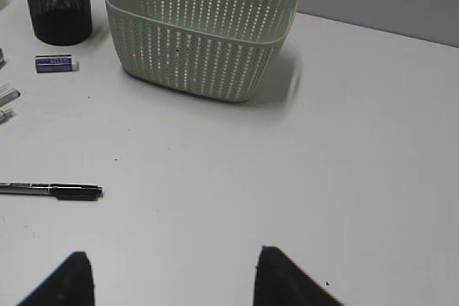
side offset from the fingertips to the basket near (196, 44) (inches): 1.1 to the right
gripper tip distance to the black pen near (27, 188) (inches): 12.7
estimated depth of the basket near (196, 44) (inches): 17.7
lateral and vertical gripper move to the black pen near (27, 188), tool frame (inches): 5.4 to the left, 3.6 down
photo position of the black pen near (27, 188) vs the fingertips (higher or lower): higher
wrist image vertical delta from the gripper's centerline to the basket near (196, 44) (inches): 1.2 up
